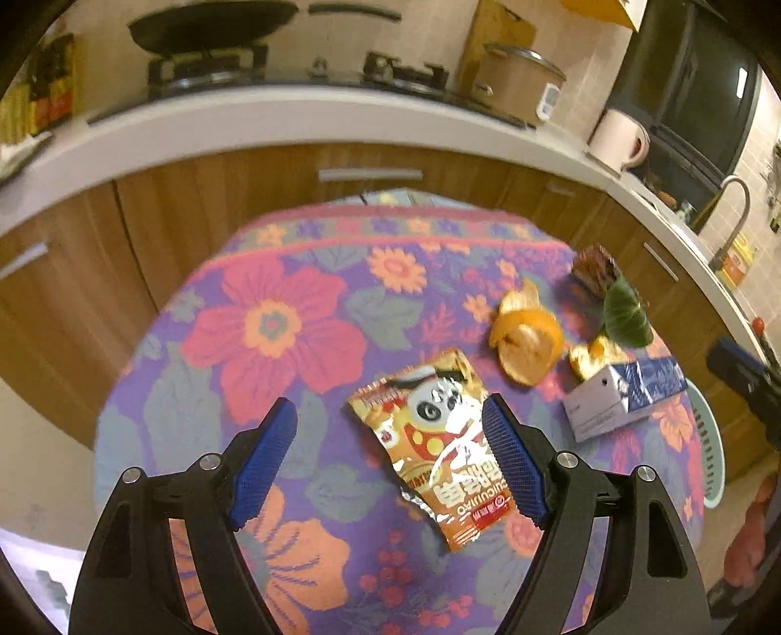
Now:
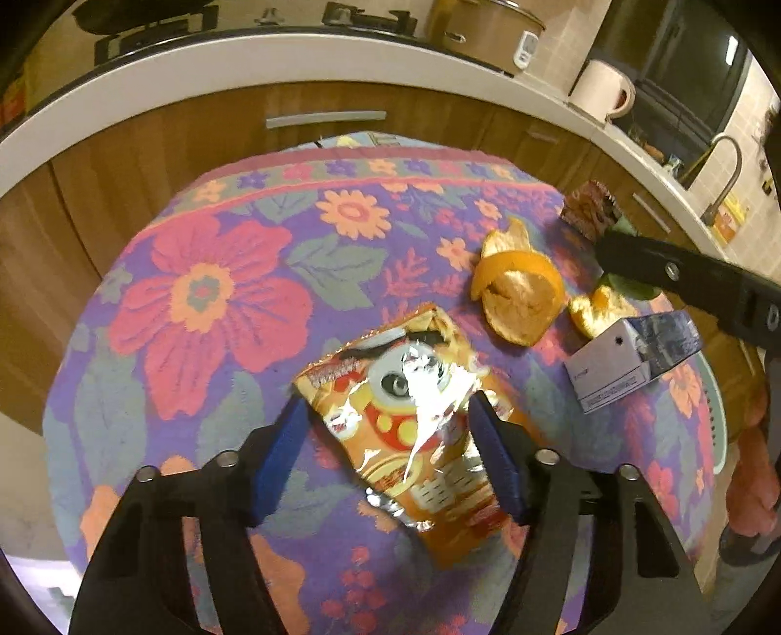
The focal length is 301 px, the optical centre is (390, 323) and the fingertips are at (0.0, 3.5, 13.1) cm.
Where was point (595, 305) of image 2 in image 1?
[592, 353]
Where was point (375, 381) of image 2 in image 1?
[413, 406]
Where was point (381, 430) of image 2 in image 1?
[415, 443]
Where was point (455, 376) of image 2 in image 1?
[472, 406]
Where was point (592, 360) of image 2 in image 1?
[583, 398]
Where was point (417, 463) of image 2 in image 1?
[439, 469]
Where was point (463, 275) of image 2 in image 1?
[484, 327]
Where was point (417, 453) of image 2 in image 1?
[440, 462]
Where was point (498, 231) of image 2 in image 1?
[514, 290]
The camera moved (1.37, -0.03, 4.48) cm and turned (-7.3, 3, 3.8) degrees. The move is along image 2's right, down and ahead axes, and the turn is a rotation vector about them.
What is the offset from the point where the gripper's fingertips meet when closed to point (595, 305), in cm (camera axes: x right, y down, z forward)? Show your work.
Match in image 1: (592, 353)
Lens distortion: too large to triangulate
Depth ~ 19.2 cm
Right of the camera ~ 15.7 cm
Down from the camera ~ -1.4 cm
Offset = (right, down, depth) - fingertips = (15.7, -1.4, 19.2) - (0.0, 3.5, 13.1) = (15.7, -4.9, 6.1) cm
Would closing now pinch that exact spot? no
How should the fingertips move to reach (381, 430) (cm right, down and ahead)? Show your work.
Match in image 1: (415, 443)
Lens distortion: too large to triangulate
Depth ~ 11.5 cm
Right of the camera ~ -0.4 cm
Down from the camera ~ 4.3 cm
Offset = (right, down, depth) - fingertips = (-0.4, 4.3, 11.5) - (0.0, 3.5, 13.1) = (-0.4, 0.8, -1.6) cm
Would closing now pinch that exact spot? yes
